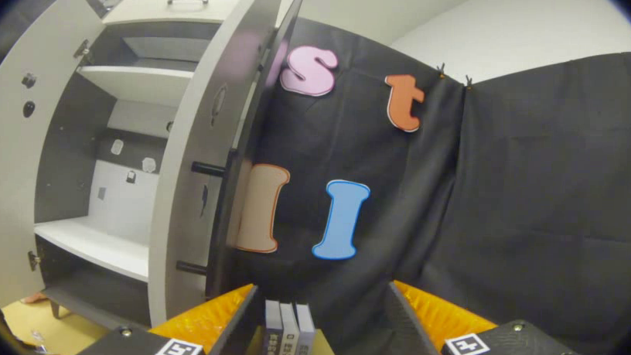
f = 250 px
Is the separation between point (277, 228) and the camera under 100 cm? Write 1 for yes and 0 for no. 1
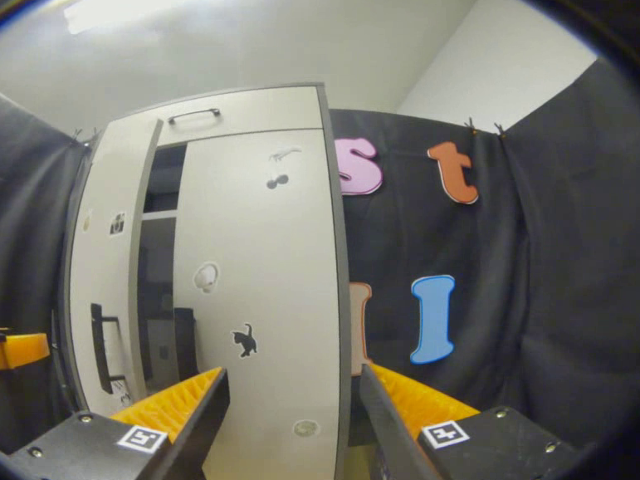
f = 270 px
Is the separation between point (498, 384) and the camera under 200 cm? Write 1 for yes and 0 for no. 1
